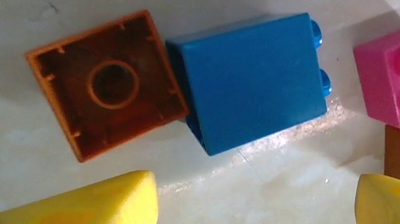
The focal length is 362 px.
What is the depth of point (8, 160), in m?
0.11
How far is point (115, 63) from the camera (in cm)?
9.7
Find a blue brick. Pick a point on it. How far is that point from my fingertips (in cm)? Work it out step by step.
Where the fingertips would meet: at (256, 191), depth: about 9.4 cm
Blue brick: at (246, 79), depth: about 9.8 cm
Ahead = object depth - fingertip depth = 9.8 - 9.4 = 0.4 cm
Right of the fingertips: about -0.3 cm
Down from the fingertips: about -2.9 cm
Total distance = sqrt(ahead^2 + right^2 + down^2) = sqrt(0.4^2 + (-0.3)^2 + (-2.9)^2) = 2.9 cm
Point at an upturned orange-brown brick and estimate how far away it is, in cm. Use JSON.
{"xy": [105, 85], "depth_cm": 10.4}
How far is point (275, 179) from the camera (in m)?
0.14
